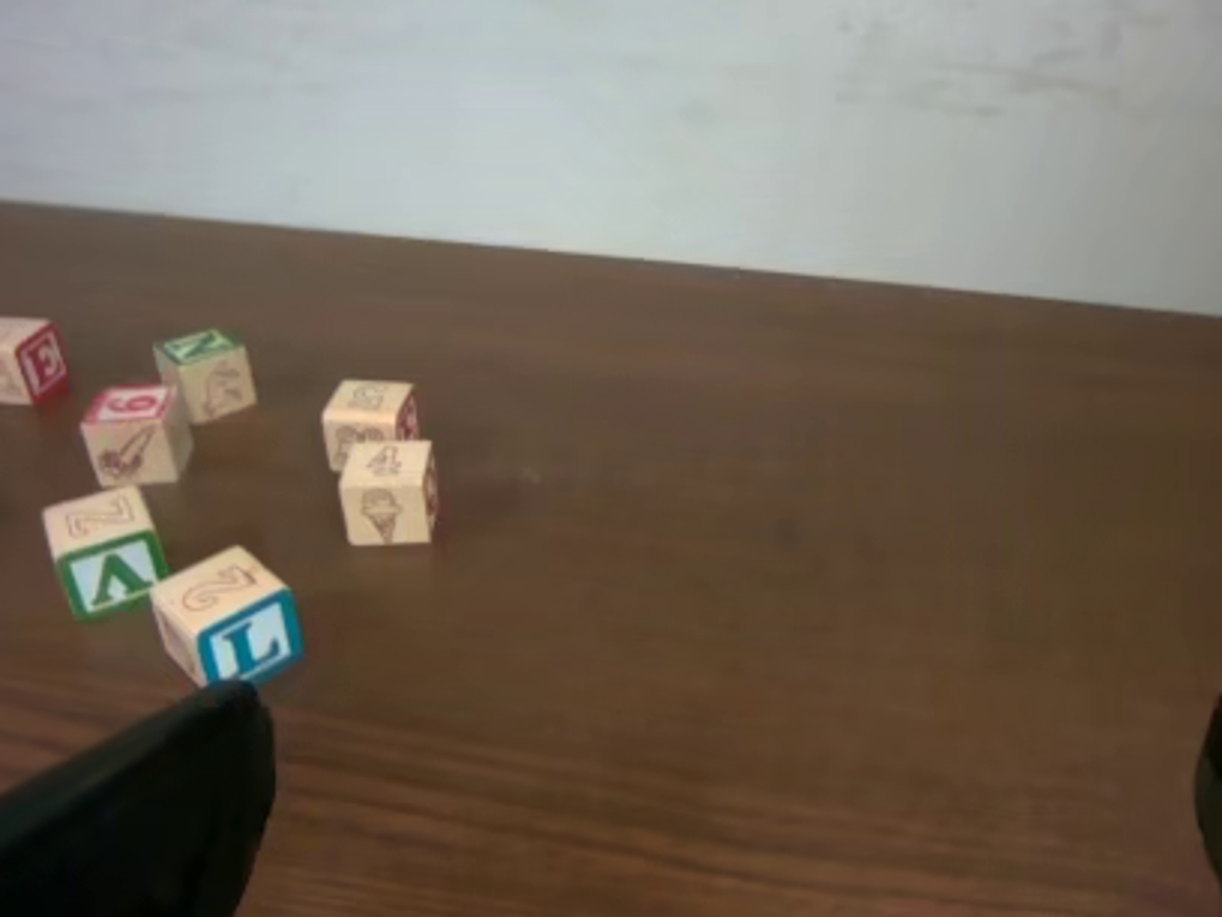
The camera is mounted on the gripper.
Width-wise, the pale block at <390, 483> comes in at three centimetres.
